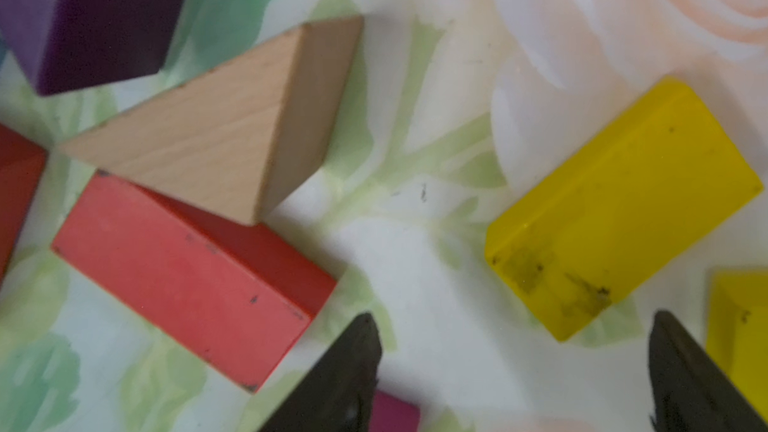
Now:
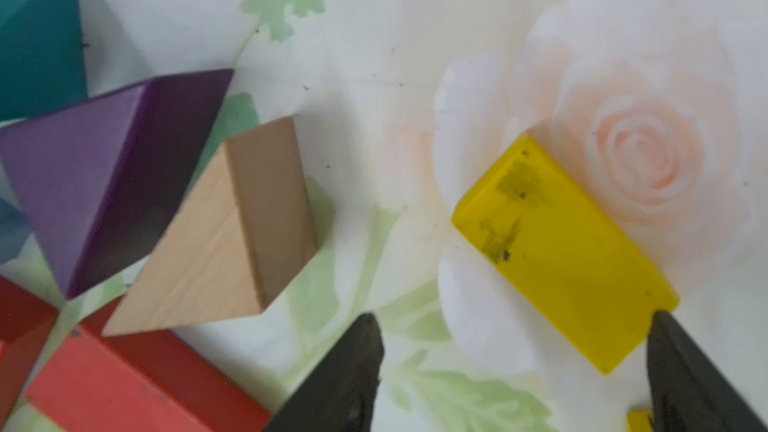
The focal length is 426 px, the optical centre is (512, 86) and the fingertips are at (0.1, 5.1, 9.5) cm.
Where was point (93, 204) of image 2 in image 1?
out of view
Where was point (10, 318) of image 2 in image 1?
out of view
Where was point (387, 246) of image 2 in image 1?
[429, 72]
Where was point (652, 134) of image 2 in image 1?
out of view
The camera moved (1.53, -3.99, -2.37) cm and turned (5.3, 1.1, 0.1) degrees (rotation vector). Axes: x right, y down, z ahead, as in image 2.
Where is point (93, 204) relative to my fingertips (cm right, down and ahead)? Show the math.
Match in image 1: out of view, so can't triangulate
Depth by eye ≈ 10.3 cm
Right of the camera ≈ -10.2 cm
Down from the camera ≈ 2.6 cm
From the fingertips = (right, down, depth) − fingertips = (-10.2, 2.6, 10.3) − (0.1, 5.1, 9.5) = (-10.3, -2.5, 0.8) cm
Would closing now pinch that exact spot? no
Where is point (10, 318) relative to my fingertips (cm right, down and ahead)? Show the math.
Match in image 1: out of view, so can't triangulate
Depth by eye ≈ 12.6 cm
Right of the camera ≈ -14.9 cm
Down from the camera ≈ 6.4 cm
From the fingertips = (right, down, depth) − fingertips = (-14.9, 6.4, 12.6) − (0.1, 5.1, 9.5) = (-15.0, 1.3, 3.1) cm
Would closing now pinch that exact spot? no
